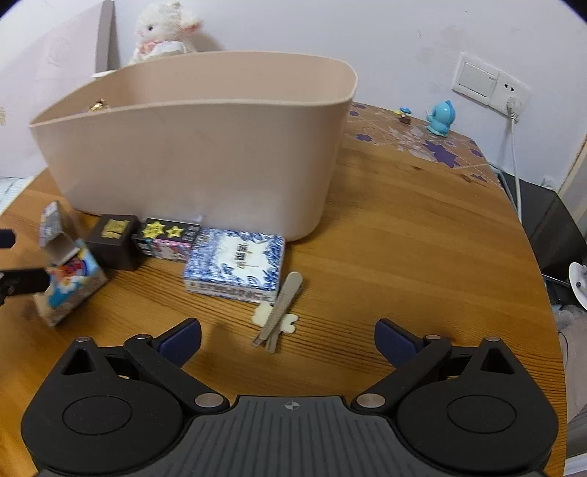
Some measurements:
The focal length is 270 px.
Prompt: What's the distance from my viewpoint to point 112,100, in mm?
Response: 258

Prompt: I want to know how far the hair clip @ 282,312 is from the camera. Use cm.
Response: 17.7

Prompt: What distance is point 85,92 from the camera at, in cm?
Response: 21.0

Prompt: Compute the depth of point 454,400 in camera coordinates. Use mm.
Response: 52

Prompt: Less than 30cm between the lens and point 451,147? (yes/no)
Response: no

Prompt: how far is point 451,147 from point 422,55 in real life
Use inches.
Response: 7.5

